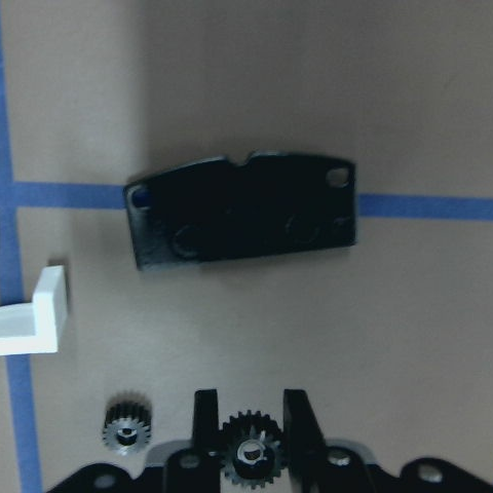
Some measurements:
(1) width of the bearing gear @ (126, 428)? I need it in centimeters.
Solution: The bearing gear @ (126, 428) measures 2.0 centimeters across.
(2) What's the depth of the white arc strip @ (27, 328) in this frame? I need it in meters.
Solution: From the lens, the white arc strip @ (27, 328) is about 0.177 meters away.
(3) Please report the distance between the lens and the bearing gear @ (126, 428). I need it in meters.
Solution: The distance from the camera to the bearing gear @ (126, 428) is 0.214 meters.
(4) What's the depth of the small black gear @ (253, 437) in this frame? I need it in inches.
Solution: In camera coordinates, the small black gear @ (253, 437) has a depth of 5.9 inches.
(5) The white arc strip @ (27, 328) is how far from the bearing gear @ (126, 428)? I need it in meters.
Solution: The white arc strip @ (27, 328) lies at a distance from the bearing gear @ (126, 428) of about 0.070 meters.
